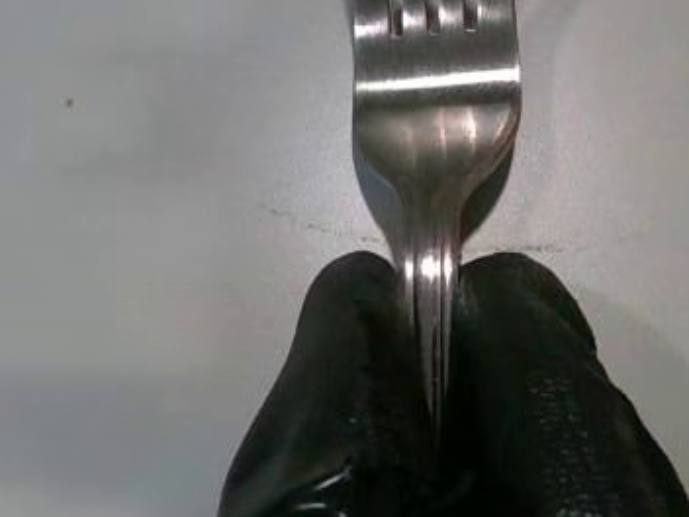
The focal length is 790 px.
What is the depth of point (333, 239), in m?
0.108
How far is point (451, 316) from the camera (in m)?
0.102
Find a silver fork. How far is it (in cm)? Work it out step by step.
Pixel: (435, 120)
Edge pixels: (355, 97), (519, 97)
Size in pixels = 519 - 355 = 164 px
Physical size: about 2.4 cm
Distance = focal length * physical size / size in pixels = 790 * 2.4 / 164 = 11.6 cm
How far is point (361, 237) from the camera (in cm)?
10.8
